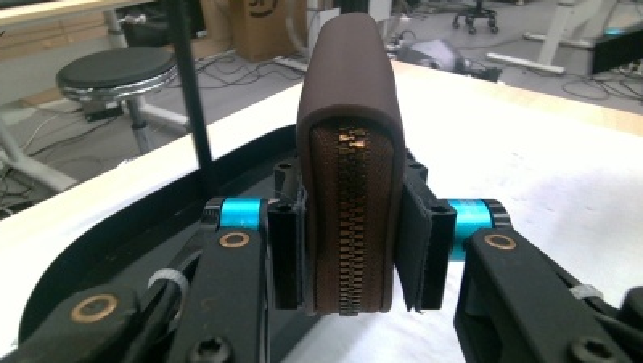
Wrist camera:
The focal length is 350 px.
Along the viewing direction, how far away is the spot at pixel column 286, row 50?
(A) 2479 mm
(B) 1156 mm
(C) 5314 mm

A

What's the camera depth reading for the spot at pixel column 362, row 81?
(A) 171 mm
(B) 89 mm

B

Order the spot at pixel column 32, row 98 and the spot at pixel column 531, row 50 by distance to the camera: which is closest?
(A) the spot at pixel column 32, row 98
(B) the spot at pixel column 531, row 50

A

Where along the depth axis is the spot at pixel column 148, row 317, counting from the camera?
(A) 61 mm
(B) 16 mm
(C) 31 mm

A

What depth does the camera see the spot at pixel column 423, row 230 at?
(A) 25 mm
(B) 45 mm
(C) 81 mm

C

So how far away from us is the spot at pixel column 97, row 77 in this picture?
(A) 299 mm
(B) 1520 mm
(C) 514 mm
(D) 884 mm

D

